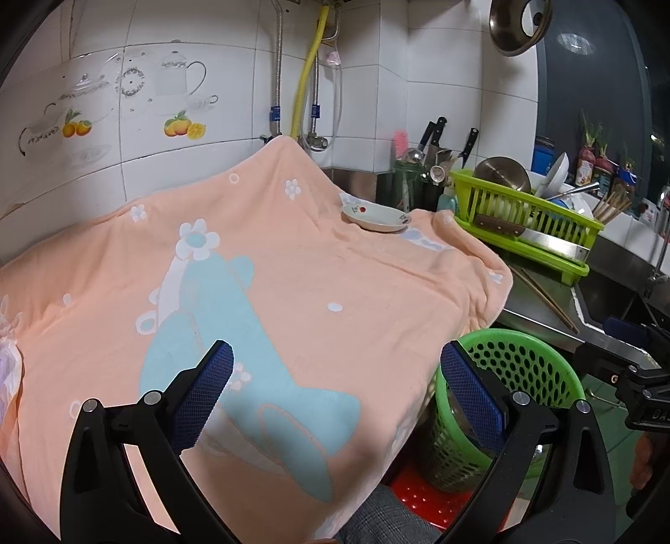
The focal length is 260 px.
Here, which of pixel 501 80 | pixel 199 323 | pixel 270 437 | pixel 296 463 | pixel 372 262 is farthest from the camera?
pixel 501 80

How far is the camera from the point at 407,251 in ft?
1.74

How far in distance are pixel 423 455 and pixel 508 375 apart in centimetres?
21.8

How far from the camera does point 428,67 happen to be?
669 mm

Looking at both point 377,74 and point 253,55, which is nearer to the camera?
point 253,55

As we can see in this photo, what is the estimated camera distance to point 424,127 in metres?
0.79

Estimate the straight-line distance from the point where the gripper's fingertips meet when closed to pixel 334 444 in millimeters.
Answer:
136

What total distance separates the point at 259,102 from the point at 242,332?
547 mm

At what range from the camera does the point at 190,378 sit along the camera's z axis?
78 mm

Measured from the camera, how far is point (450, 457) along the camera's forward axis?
0.849ft

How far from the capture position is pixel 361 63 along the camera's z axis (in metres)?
0.61

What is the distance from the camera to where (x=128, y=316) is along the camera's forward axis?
301mm

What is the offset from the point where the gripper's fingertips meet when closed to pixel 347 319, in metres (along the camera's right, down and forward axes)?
(0.015, 0.031, 0.212)

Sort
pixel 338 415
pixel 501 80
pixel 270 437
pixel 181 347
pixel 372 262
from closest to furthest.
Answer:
1. pixel 270 437
2. pixel 338 415
3. pixel 181 347
4. pixel 372 262
5. pixel 501 80

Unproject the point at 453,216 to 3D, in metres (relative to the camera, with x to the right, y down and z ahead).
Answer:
(0.297, -0.137, 0.597)

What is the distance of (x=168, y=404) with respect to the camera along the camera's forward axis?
63mm

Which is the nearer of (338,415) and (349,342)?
(338,415)

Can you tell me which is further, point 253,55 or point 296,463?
point 253,55

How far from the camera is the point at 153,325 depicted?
0.979 feet

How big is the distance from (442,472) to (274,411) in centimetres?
30.1

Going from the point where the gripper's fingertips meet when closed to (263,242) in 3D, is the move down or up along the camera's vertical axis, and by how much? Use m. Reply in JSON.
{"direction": "up", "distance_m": 0.094}

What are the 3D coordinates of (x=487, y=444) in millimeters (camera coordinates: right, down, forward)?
(50, 58, 61)

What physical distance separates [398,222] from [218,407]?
1.989 ft

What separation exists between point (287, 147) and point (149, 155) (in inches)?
12.66

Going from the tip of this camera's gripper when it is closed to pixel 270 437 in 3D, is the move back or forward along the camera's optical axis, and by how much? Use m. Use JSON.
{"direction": "forward", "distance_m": 0.062}

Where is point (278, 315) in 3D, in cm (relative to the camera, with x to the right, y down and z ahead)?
(-7.9, 6.2, 34.6)

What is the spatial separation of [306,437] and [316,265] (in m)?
0.31
